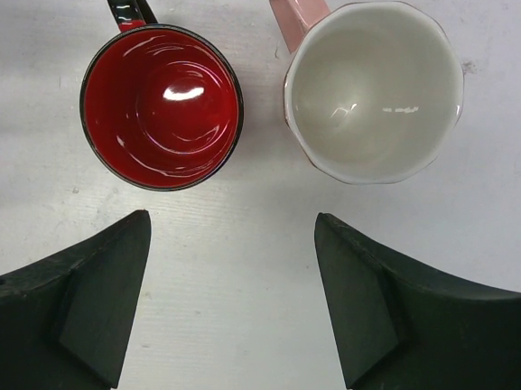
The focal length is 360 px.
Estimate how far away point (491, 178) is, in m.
0.280
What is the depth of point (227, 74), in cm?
18.0
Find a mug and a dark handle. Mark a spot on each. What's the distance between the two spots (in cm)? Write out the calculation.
Mug: at (386, 61), depth: about 17.6 cm
Dark handle: at (131, 12), depth: about 18.6 cm
Gap across the image: about 13.4 cm
Depth gap = 18.6 - 17.6 = 1.0 cm
Distance = sqrt(gap across the image^2 + depth gap^2) = sqrt(13.4^2 + 1.0^2) = 13.4 cm
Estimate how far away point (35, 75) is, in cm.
26.8
